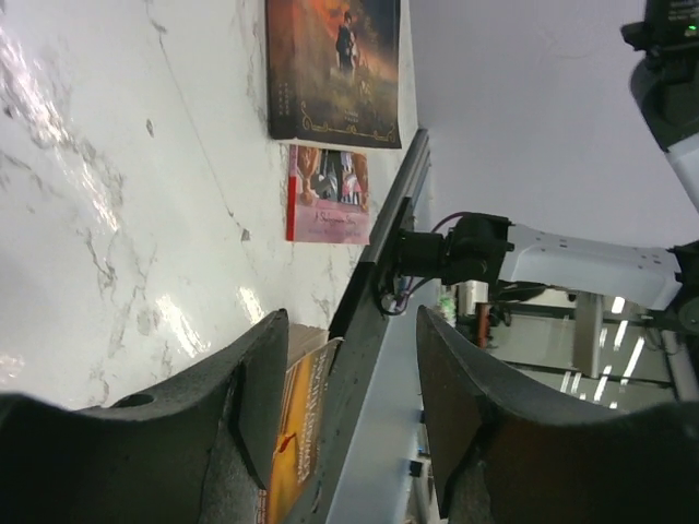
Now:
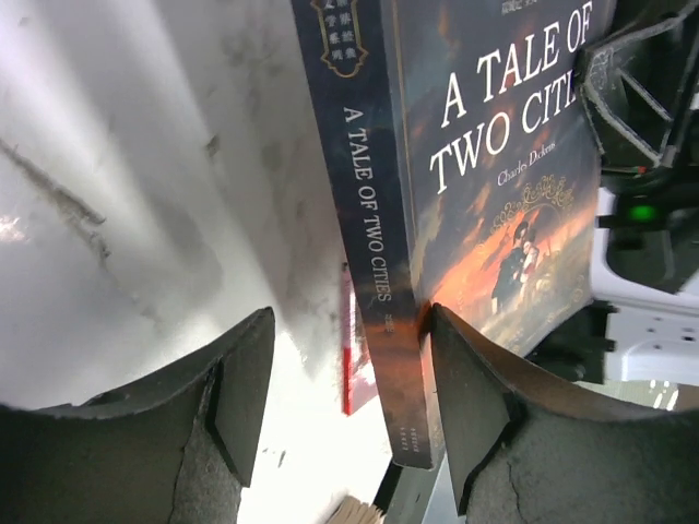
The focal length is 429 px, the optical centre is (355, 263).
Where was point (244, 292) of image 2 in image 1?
[217, 62]
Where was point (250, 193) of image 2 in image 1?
out of view
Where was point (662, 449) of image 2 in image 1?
on the gripper
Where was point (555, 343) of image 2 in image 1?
[462, 245]
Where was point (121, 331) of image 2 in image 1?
[138, 23]
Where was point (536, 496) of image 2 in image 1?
on the gripper
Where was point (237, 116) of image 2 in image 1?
out of view
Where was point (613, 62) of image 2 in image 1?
out of view
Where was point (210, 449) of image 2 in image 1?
on the gripper
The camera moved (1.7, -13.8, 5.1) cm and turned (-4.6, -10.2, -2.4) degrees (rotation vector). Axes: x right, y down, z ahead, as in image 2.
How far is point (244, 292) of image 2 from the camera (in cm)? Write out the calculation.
Same point in image 1: (217, 62)
Lens distortion: small
Without the rotation = (217, 62) rotated by (4.6, 10.2, 2.4) degrees = (303, 23)
Parallax in y = 23 − 292 = -269 px
Pixels from centre = 23 − 263 = -240 px
Depth = (focal length × move down − pixels from centre × move ahead) ÷ parallax = (429 × (-13.8) − (-240) × 5.1) ÷ (-269) = (-5920.2 − (-1224)) ÷ (-269) = -4696.2 ÷ (-269) = 17.5 cm
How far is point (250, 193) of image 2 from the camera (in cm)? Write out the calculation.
Same point in image 1: out of view, so can't triangulate
Depth ≈ 16.8 cm
